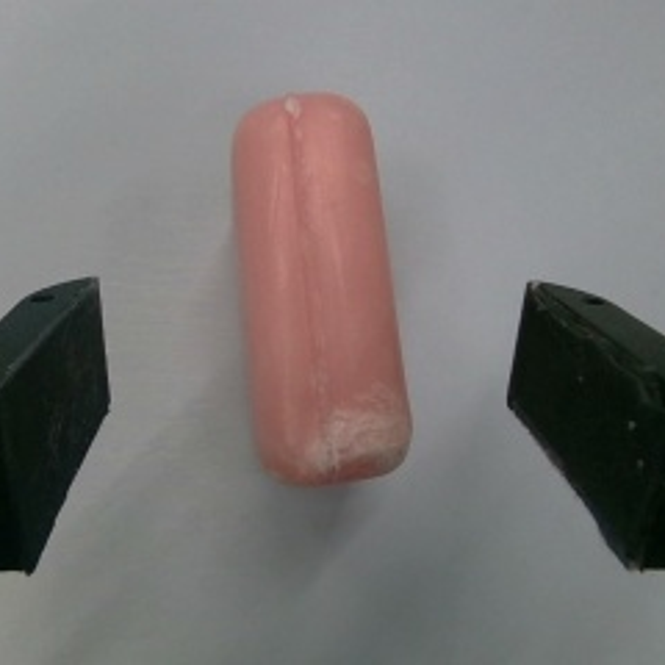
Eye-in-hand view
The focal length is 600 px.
Query: gripper aperture needed for the pink sausage at 320,284?
Result: 1.1in
Query: how long the pink sausage at 320,284 is?
Result: 3.0in
Query: Estimate the distance from the camera to the pink sausage at 320,284.
Result: 4.4in
